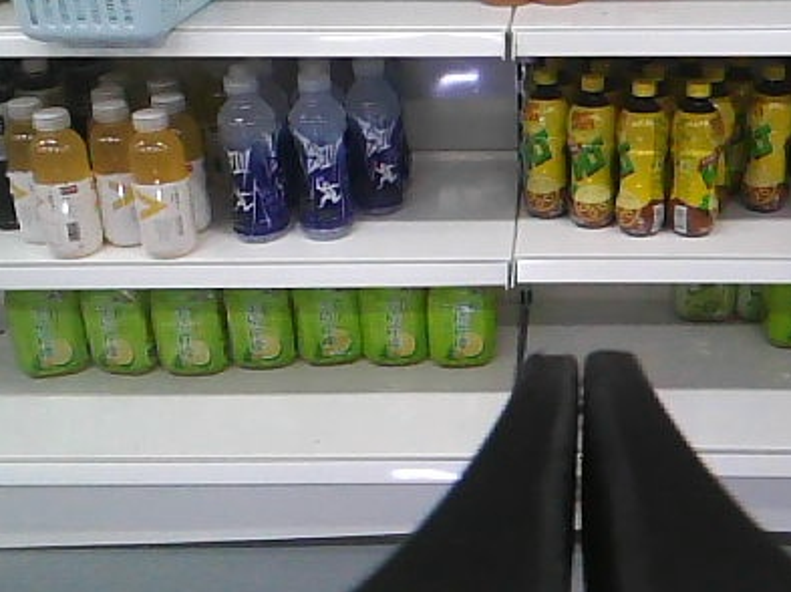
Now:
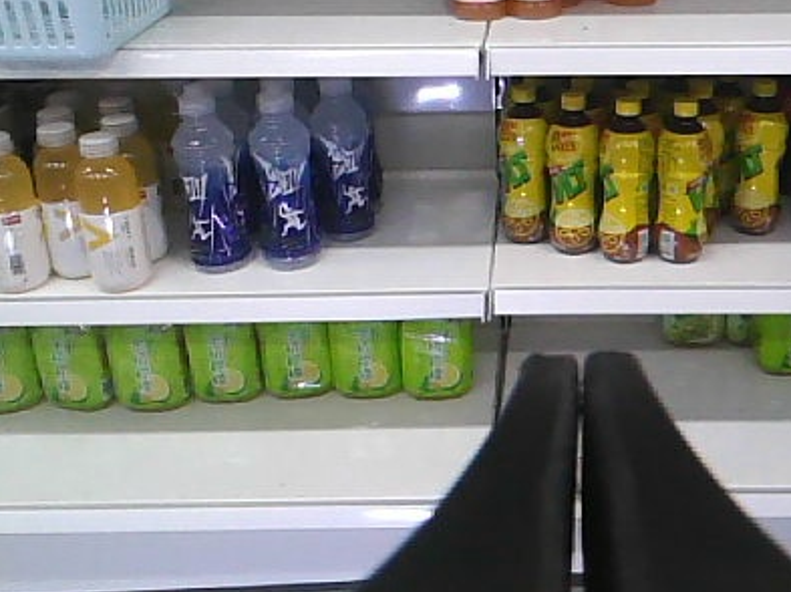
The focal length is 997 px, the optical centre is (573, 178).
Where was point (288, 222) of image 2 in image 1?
[325, 195]
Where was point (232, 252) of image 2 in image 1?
[272, 223]
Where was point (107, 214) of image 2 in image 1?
[158, 184]
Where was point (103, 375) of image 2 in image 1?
[148, 342]
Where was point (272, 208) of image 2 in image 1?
[310, 181]
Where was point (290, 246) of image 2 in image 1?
[326, 218]
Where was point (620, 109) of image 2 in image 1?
[637, 91]
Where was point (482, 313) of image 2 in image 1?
[505, 280]
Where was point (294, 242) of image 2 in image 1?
[330, 214]
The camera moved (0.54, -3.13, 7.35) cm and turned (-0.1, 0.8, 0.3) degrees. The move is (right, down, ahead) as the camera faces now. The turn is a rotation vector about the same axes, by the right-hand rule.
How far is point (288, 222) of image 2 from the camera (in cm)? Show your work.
Same point in image 1: (325, 195)
Lens distortion: small
Without the rotation = (325, 195) rotated by (0.1, -0.8, -0.3) degrees = (310, 195)
Shift in y = 195 - 222 = -27 px
Pixels from centre = 195 - 178 = 17 px
Depth = (focal length × move down - pixels from centre × move ahead) / shift = (997 × (-3.13) - 17 × 7.35) / (-27) = (-3120.61 - 124.95) / (-27) = -3245.56 / (-27) = 120.2 cm
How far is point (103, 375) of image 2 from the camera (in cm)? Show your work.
Same point in image 1: (148, 342)
Lens distortion: small
Without the rotation = (148, 342) rotated by (0.1, -0.8, -0.3) degrees = (132, 343)
Shift in y = 343 - 375 = -32 px
Pixels from centre = 343 - 178 = 165 px
Depth = (focal length × move down - pixels from centre × move ahead) / shift = (997 × (-3.13) - 165 × 7.35) / (-32) = (-3120.61 - 1212.75) / (-32) = -4333.36 / (-32) = 135.4 cm
